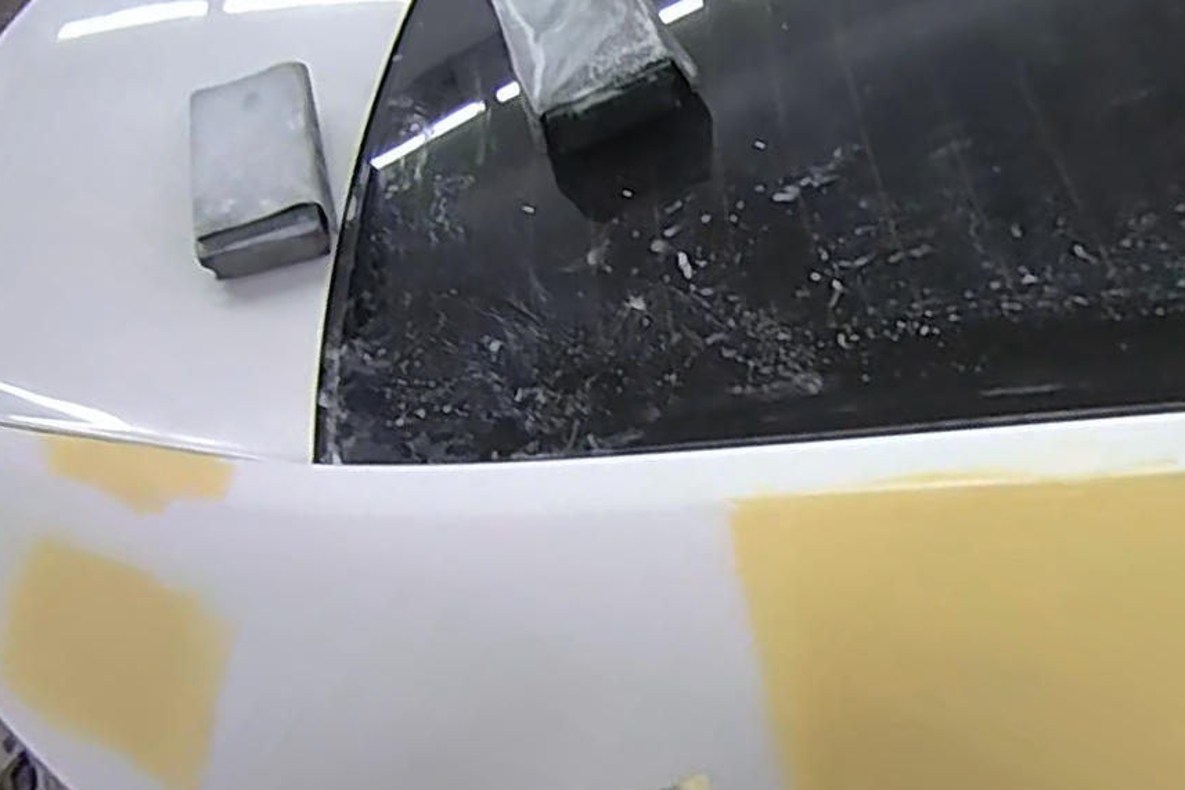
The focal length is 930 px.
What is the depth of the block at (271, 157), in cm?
54.5
